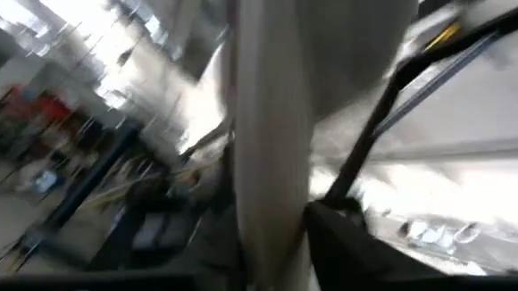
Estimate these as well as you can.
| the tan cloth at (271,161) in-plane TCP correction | Left by 0.5 centimetres, up by 2.8 centimetres. |
